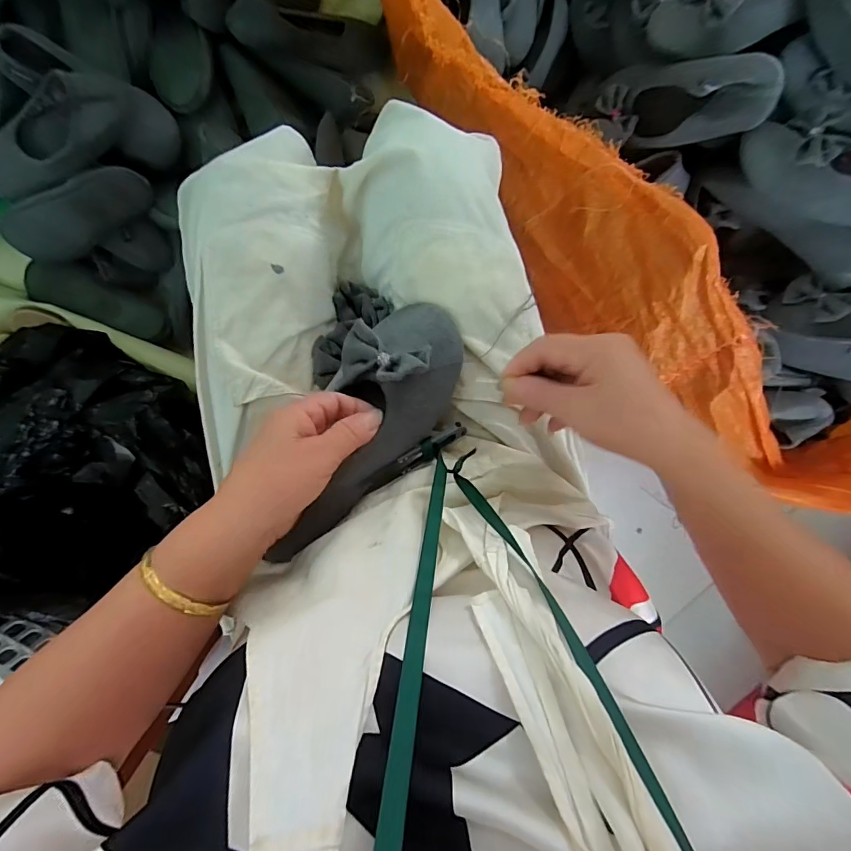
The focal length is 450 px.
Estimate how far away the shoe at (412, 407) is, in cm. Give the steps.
Opposite edges: (443, 308), (267, 561)
Real size across the view: about 24.4 cm
Apparent size = sqrt((443 - 267)^2 + (561 - 308)^2) = 308 px
Depth = focal length * real size / apparent size = 450 * 24.4 / 308 = 35.6 cm
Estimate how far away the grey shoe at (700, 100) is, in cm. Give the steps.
Opposite edges: (594, 108), (783, 86)
Real size across the view: about 23.3 cm
Apparent size = sqrt((783 - 594)^2 + (108 - 86)^2) = 190 px
Depth = focal length * real size / apparent size = 450 * 23.3 / 190 = 55.2 cm
